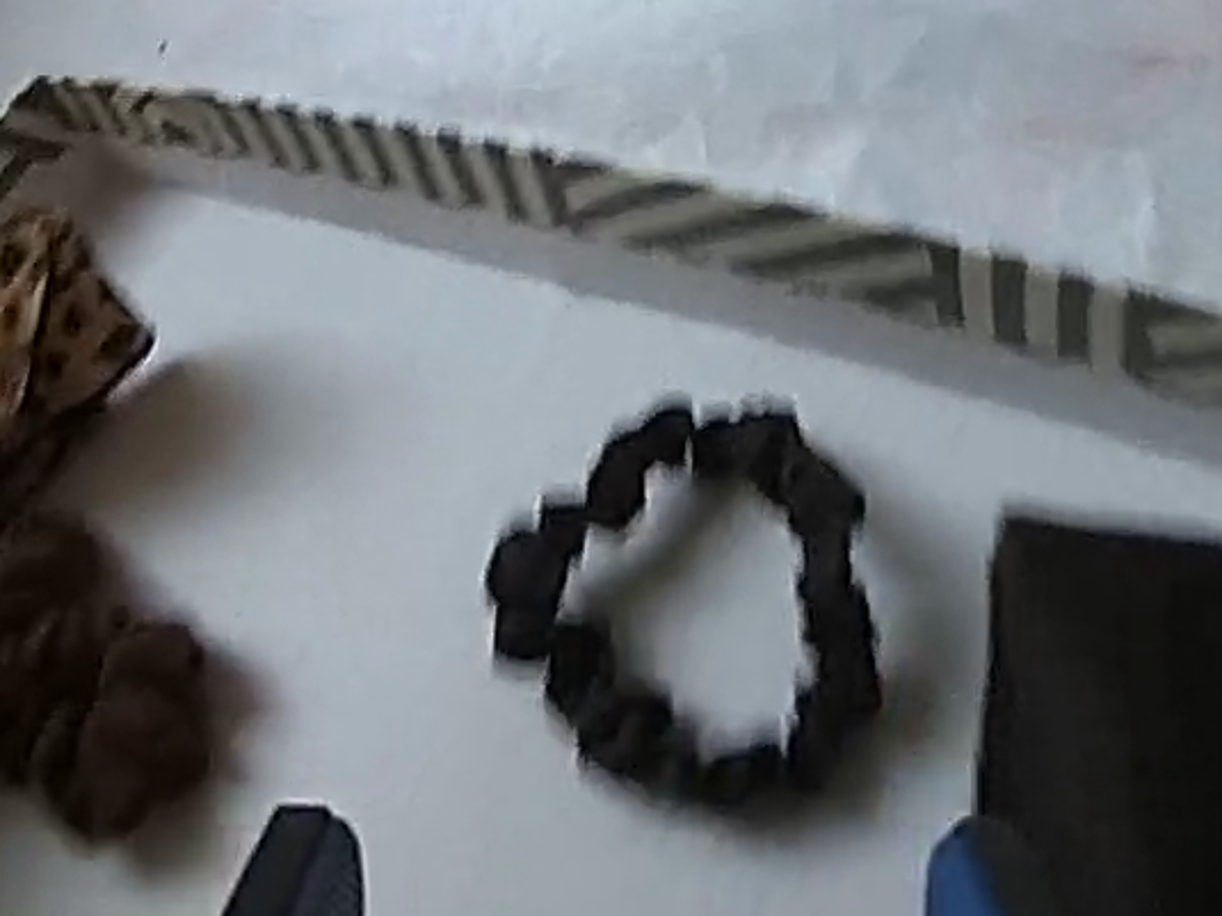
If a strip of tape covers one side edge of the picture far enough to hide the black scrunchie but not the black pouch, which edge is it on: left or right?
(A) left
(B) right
(A) left
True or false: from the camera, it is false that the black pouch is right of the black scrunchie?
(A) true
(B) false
(B) false
